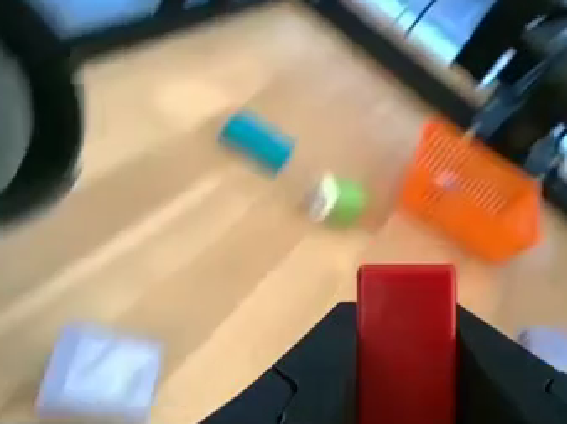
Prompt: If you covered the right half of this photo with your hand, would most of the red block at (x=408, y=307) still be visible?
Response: no

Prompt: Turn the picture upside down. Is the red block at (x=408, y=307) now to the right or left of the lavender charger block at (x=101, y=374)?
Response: left

